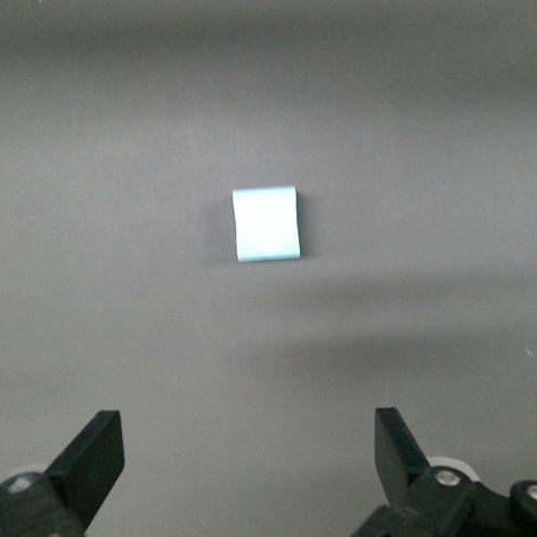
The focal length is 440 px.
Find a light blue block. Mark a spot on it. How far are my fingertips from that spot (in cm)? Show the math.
Where the fingertips would meet: pixel (250, 437), depth ~ 16.4 cm
Light blue block: pixel (265, 212), depth ~ 39.5 cm
Ahead = object depth - fingertip depth = 39.5 - 16.4 = 23.1 cm
Right of the fingertips ~ 0.0 cm
Down from the fingertips ~ -11.8 cm
Straight-line distance = sqrt(ahead**2 + right**2 + down**2) = sqrt(23.1**2 + 0.0**2 + (-11.8)**2) = 25.9 cm
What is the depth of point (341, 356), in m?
0.470
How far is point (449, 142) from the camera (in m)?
0.436
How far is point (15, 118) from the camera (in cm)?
43.9
